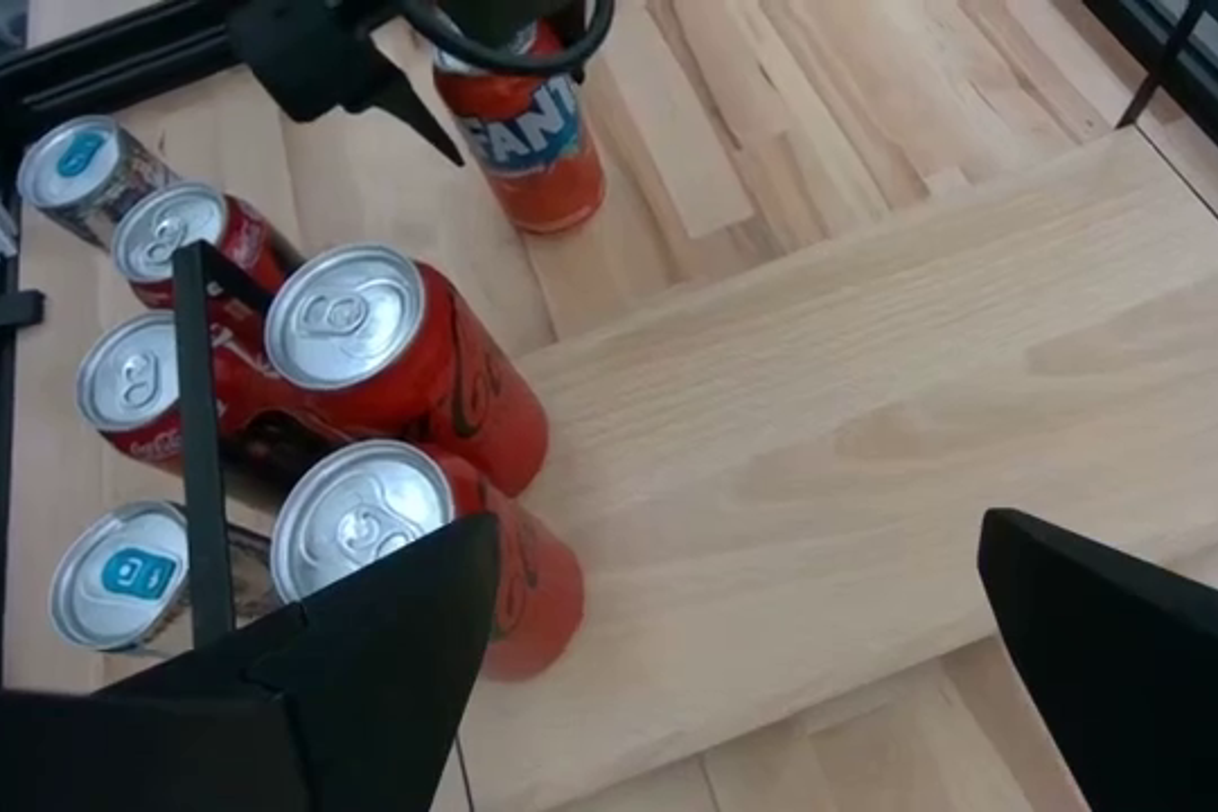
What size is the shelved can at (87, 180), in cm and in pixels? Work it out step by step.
Actual size ≈ 5.2 cm
Edges: (51, 217), (132, 136)
Size in the image = √((132 - 51)² + (217 - 136)²) = 115 px
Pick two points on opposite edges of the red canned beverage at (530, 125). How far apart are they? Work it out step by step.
Actual size ≈ 6.2 cm
Edges: (477, 156), (579, 99)
Size in the image = √((579 - 477)² + (156 - 99)²) = 117 px
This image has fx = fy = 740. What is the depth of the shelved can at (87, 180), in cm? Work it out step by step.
Depth = focal length · actual size / size in the image = 740 · 5.2 / 115 = 33.5 cm
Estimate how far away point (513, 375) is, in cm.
30.1
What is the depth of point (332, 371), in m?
0.228
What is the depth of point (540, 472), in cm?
33.8
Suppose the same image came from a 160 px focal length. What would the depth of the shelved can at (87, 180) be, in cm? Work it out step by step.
Depth = focal length · actual size / size in the image = 160 · 5.2 / 115 = 7.2 cm
